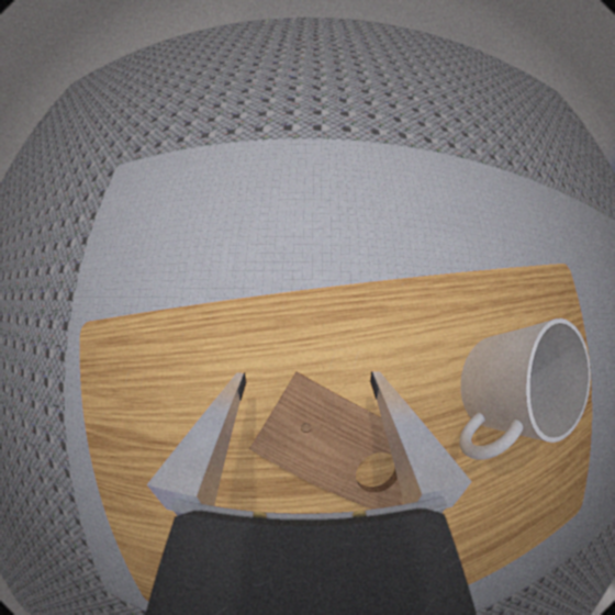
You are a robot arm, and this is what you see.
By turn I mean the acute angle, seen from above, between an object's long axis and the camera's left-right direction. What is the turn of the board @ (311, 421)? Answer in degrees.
about 30°
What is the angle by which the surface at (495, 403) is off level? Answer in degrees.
about 90°
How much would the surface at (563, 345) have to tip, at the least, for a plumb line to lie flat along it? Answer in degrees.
about 0°
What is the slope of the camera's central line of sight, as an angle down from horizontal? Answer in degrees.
about 77°
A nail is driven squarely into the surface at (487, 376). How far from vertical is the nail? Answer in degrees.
about 90°
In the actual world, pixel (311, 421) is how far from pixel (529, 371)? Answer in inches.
about 6 inches
